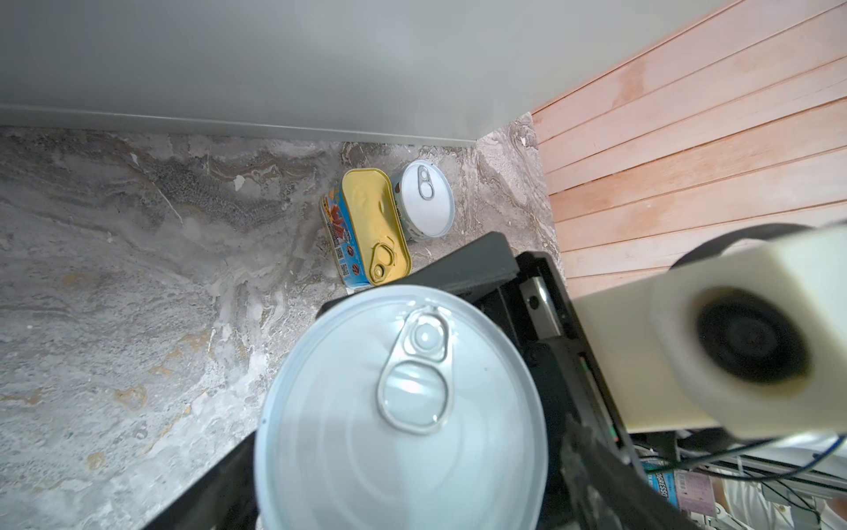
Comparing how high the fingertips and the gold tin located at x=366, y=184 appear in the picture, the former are lower.
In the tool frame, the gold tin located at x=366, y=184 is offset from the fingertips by 4.1 cm to the left, 3.4 cm up and 21.2 cm forward.
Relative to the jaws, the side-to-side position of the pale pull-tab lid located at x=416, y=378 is 0.1 cm to the right.
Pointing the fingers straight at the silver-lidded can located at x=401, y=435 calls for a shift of 0.3 cm to the left and 1.4 cm up.
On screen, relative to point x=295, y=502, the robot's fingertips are higher.
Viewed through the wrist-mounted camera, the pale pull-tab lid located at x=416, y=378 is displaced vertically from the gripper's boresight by 2.5 cm up.
